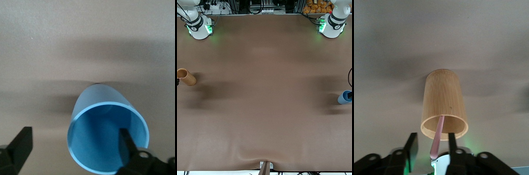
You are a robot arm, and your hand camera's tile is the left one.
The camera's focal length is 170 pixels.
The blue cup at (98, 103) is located 1.7 in from the end effector's fingertips.
